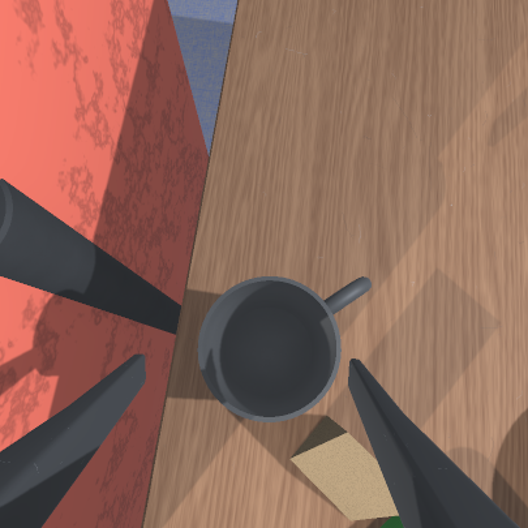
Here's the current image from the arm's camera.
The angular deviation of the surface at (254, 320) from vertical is 89°.
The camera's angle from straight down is 15°.
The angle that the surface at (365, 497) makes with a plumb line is 29°.
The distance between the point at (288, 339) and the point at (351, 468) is 9cm.
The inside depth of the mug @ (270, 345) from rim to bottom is 8cm.
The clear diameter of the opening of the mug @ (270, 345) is 7cm.
